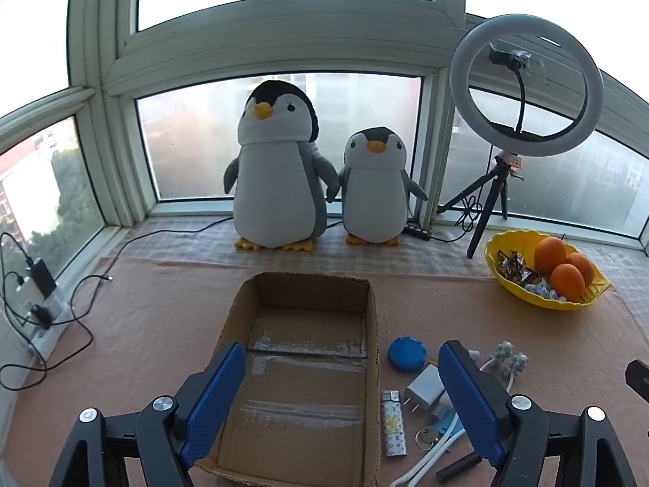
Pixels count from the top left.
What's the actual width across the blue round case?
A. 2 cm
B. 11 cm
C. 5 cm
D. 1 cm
C

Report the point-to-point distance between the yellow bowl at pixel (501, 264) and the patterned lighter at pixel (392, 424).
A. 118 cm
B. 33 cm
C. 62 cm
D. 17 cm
B

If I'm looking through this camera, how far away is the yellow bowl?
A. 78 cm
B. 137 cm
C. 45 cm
C

